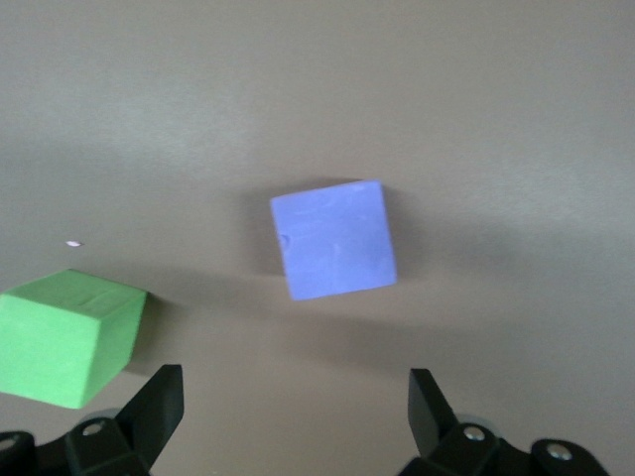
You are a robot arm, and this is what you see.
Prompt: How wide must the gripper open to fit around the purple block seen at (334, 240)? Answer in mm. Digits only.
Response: 60

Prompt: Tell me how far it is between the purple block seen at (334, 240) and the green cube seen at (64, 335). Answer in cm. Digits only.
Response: 16.3

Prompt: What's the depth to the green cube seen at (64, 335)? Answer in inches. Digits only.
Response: 8.6

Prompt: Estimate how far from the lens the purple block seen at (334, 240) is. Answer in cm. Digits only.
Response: 21.1

